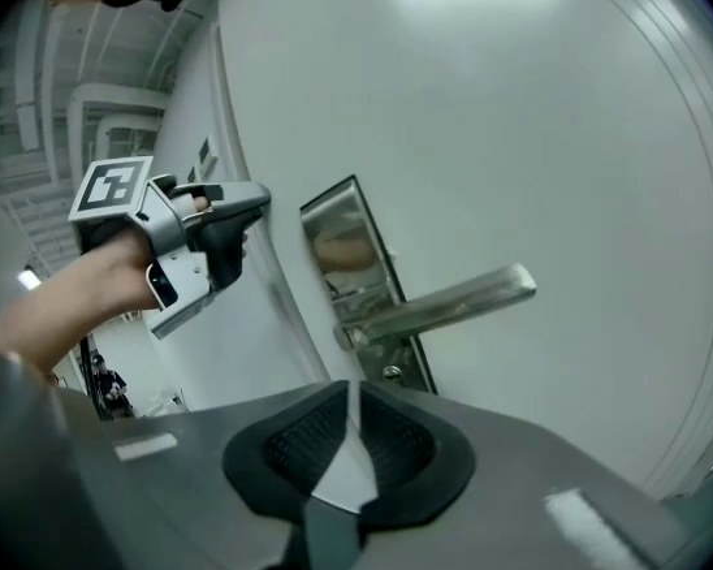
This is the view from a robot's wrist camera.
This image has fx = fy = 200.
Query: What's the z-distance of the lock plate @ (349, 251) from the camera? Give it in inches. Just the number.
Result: 7.1
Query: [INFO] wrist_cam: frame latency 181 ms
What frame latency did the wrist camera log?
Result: The wrist camera logged a frame latency of 181 ms.
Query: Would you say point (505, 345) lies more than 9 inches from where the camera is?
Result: Nope
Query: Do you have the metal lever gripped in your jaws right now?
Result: No, the lever is not between my jaws.
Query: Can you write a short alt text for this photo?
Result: A wide-angle gripper view of a pale door with a metal lever handle, with a person's arm wearing a device with a square black-and-white marker at the left.
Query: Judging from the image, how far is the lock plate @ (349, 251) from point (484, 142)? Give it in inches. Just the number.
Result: 5.9
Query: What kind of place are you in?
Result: I'm indoors, facing a pale door, with exposed pipes or ducts along the ceiling in the background.
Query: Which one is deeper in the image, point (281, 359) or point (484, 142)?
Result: point (281, 359)
